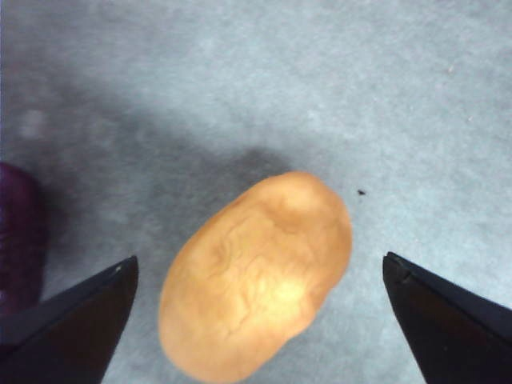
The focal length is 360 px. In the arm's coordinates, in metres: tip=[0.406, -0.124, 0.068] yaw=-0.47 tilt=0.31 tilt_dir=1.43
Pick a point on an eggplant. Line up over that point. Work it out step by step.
Eggplant: at (24, 215)
Spot straight below the gripper: (262, 265)
Error right in the picture ≈ -0.112 m
Error up in the picture ≈ 0.015 m
Picture right, in the arm's axes = (cos(yaw), sin(yaw)) = (cos(-0.47), sin(-0.47)) = (0.892, -0.453)
Picture up, in the arm's axes = (-sin(yaw), cos(yaw)) = (0.453, 0.892)
Move = error right * picture right + error up * picture up = -0.112 * (0.892, -0.453) + 0.015 * (0.453, 0.892) = (-0.093, 0.064) m
Target = tip + move = (0.406, -0.124) + (-0.093, 0.064) = (0.313, -0.060) m
Distance to move = sqrt((-0.093)^2 + 0.064^2) = 0.113 m
Lined up to begin with (within 0.02 m)? 0.113 >= 0.02, so no
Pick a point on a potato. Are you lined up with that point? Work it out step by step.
Potato: at (250, 280)
Spot straight below the gripper: (262, 265)
Error right in the picture ≈ -0.004 m
Error up in the picture ≈ -0.005 m
Picture right, in the arm's axes = (cos(yaw), sin(yaw)) = (cos(-0.47), sin(-0.47)) = (0.892, -0.453)
Picture up, in the arm's axes = (-sin(yaw), cos(yaw)) = (0.453, 0.892)
Move = error right * picture right + error up * picture up = -0.004 * (0.892, -0.453) + (-0.005) * (0.453, 0.892) = (-0.006, -0.003) m
Target = tip + move = (0.406, -0.124) + (-0.006, -0.003) = (0.400, -0.127) m
Distance to move = sqrt((-0.006)^2 + (-0.003)^2) = 0.007 m
Lined up (within 0.02 m)? 0.007 < 0.02, so yes
